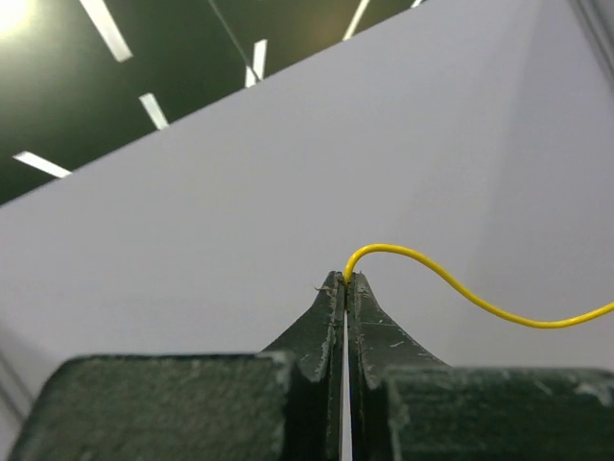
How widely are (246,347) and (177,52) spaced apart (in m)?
2.76

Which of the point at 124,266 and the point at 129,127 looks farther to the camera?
the point at 129,127

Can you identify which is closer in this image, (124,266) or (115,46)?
(124,266)

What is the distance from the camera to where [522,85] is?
0.77 metres

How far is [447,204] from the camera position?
743 mm

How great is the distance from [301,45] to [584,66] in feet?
8.05

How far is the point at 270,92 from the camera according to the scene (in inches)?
27.48

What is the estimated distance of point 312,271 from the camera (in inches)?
27.64

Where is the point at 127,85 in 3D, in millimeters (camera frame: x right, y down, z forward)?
(-1053, -852, 2544)

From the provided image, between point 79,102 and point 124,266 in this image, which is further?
point 79,102

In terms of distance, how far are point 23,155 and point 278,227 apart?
2518mm

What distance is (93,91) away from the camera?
8.038 ft

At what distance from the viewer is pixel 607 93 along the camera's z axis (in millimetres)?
802

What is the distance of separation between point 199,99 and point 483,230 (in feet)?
8.57

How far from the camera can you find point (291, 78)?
704 millimetres

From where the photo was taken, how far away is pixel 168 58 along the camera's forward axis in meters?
2.52

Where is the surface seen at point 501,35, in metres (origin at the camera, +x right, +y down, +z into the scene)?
(0.377, -0.380, 0.766)
